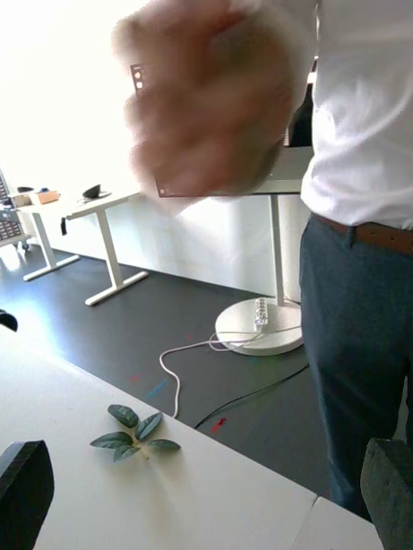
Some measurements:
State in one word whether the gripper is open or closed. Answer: Open
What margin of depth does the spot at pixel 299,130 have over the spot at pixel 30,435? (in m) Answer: 0.935 meters
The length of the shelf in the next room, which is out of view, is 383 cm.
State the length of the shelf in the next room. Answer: The shelf in the next room is 383 cm long.
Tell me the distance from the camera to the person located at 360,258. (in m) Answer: 0.542 meters
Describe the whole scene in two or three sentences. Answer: A small sprig of green leaves lies on a white table in a bright room with a dark floor. A person in a white shirt, dark trousers and a brown belt stands on the right, with a blurred hand raised near the camera. Behind them are a white stand with a round base, a power strip, cables, and another table by the wall.
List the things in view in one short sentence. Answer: In view are a leafy green sprig, white tables, a person in a white shirt, a power strip, cables, and two dark gripper fingers.
